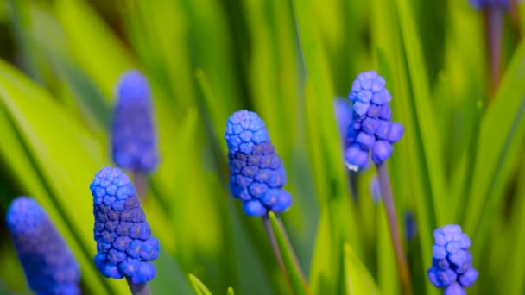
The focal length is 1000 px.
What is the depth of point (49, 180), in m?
0.31
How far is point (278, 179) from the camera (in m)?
0.26
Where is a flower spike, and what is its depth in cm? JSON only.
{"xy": [255, 166], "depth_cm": 25.6}
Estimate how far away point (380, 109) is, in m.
0.25
